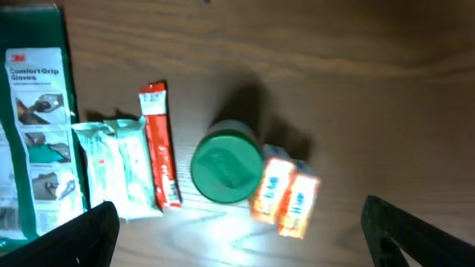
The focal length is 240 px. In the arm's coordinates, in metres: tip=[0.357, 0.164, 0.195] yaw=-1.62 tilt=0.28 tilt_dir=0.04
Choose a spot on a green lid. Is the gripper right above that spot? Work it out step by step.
Green lid: at (226, 162)
Spot straight below the gripper: (239, 152)
Offset right in the image ≈ -0.011 m
Offset up in the image ≈ -0.009 m
Image right, in the arm's axes = (cos(yaw), sin(yaw)) = (cos(-1.62), sin(-1.62)) = (-0.049, -0.999)
Image up, in the arm's axes = (-sin(yaw), cos(yaw)) = (0.999, -0.049)
Move = offset right · image right + offset up · image up = -0.011 · (-0.049, -0.999) + (-0.009) · (0.999, -0.049) = (-0.008, 0.011) m
Goal = tip + move = (0.357, 0.164) + (-0.008, 0.011) = (0.349, 0.175) m
Distance to move = √((-0.008)² + 0.011²) = 0.014 m
Lined up (within 0.02 m)? 0.014 < 0.02, so yes
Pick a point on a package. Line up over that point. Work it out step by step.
Package: at (113, 140)
Spot straight below the gripper: (239, 152)
Offset right in the image ≈ -0.145 m
Offset up in the image ≈ -0.003 m
Image right, in the arm's axes = (cos(yaw), sin(yaw)) = (cos(-1.62), sin(-1.62)) = (-0.049, -0.999)
Image up, in the arm's axes = (-sin(yaw), cos(yaw)) = (0.999, -0.049)
Move = offset right · image right + offset up · image up = -0.145 · (-0.049, -0.999) + (-0.003) · (0.999, -0.049) = (0.004, 0.145) m
Goal = tip + move = (0.357, 0.164) + (0.004, 0.145) = (0.361, 0.309) m
Distance to move = √(0.004² + 0.145²) = 0.145 m
Lined up to begin with (within 0.02 m)? 0.145 ≥ 0.02, so no
